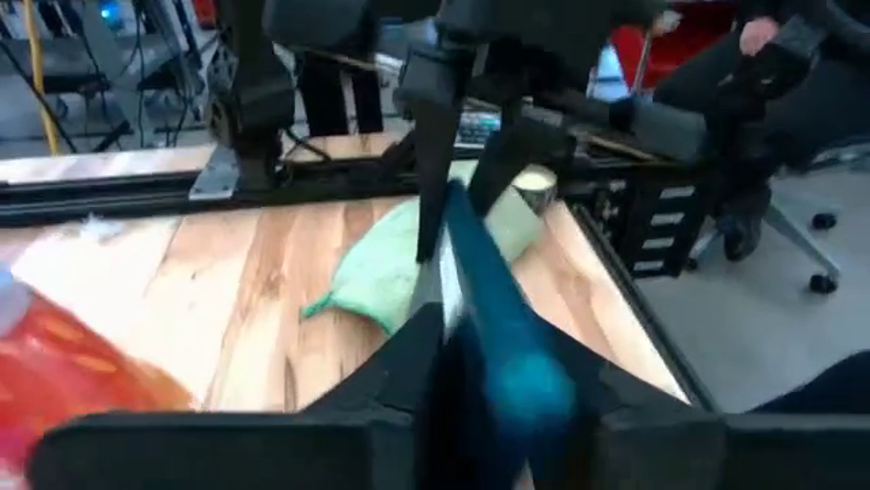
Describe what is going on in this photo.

A camera on a gripper looks across a wooden tabletop in a busy indoor workspace with robot equipment. Black robot parts fill the middle of the view, with a light green cloth-like item behind them and a red-orange item at the left. Chairs and people's legs can be seen in the background.

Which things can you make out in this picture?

There is a wooden table, black robot parts, a long teal item, a light green cloth-like item, a red-orange item, a roll of tape or similar round thing, chairs and parts of people.

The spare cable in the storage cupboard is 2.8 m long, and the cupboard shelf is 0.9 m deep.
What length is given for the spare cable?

2.8 m

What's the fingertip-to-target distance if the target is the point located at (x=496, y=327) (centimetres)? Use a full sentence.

Measured at the fingertips, my distance to the point located at (x=496, y=327) is 3.3 cm.

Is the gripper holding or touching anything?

It seems to be holding a long, thin teal item, which is blurry close to the camera.

